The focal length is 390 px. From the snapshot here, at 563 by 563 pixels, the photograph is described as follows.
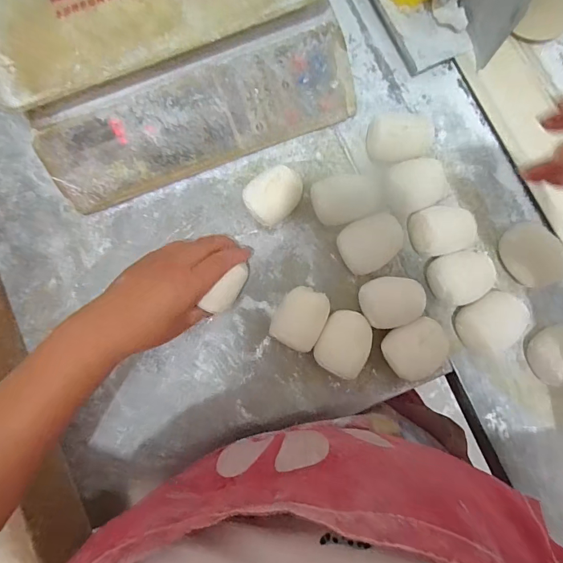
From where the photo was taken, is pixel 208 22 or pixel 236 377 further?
pixel 236 377

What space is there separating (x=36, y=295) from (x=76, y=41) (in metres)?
0.268

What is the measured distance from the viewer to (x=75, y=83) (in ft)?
1.152

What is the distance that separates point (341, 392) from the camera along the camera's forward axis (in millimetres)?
408

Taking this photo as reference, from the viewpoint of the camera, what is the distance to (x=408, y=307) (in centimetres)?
38.2

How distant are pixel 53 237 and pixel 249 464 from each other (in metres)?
0.335

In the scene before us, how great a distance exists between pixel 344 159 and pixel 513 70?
0.217 m

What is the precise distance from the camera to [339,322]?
38.6cm

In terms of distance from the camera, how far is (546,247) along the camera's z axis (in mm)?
384

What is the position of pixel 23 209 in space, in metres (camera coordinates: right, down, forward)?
(-0.300, -0.084, 0.448)

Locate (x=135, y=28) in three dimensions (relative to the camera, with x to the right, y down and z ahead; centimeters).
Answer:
(-13.7, -23.9, 35.6)

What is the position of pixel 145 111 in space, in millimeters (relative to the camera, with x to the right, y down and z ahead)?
(-136, -170, 381)

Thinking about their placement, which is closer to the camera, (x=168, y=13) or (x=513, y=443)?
(x=168, y=13)

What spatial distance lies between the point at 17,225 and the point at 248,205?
279mm

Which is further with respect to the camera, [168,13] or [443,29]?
[443,29]

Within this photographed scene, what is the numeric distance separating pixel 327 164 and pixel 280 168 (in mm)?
67

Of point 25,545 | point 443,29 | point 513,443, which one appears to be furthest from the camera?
point 443,29

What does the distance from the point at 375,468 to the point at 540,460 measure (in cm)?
24.3

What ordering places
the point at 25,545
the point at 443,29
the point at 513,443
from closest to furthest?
the point at 25,545, the point at 513,443, the point at 443,29

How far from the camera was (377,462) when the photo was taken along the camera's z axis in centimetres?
26.6

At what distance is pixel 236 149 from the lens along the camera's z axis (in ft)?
1.391

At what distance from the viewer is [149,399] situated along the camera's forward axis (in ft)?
1.376

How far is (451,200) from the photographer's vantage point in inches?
16.60
